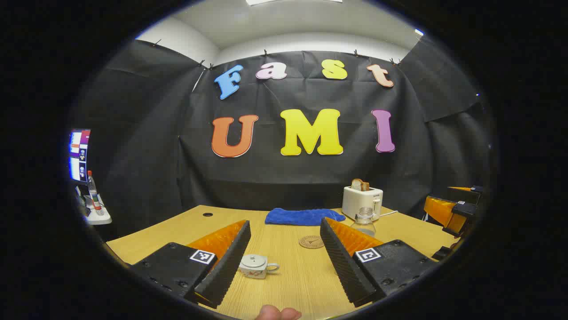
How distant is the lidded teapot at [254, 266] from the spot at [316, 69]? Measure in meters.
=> 1.208 metres
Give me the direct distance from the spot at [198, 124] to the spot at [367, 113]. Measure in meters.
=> 1.124 metres
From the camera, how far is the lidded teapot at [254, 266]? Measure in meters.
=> 0.208 metres
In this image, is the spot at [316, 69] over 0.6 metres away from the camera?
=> Yes
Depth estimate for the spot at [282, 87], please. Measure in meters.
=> 0.819 metres
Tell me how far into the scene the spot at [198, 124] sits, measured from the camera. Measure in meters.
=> 0.818 metres
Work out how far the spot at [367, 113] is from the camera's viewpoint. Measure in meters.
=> 0.732 metres
